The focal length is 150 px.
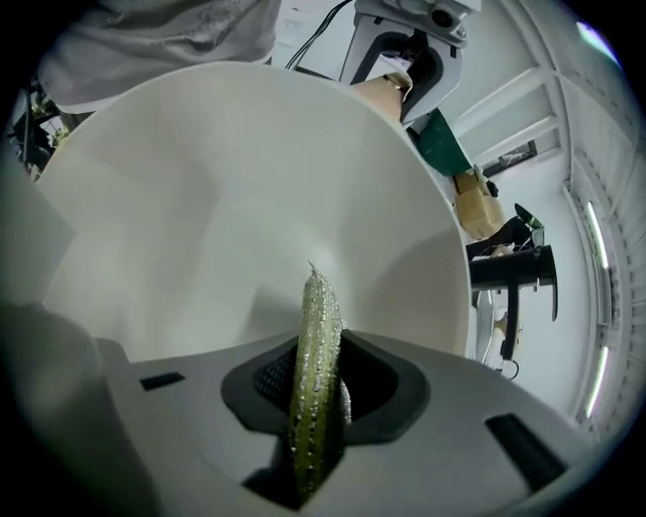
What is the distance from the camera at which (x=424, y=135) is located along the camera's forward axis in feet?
6.098

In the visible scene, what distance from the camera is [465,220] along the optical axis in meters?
1.912

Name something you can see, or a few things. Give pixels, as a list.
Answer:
- scrubber [318, 313]

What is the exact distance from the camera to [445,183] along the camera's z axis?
6.944 feet

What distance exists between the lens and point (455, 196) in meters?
2.123

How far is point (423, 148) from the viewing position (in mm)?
1934
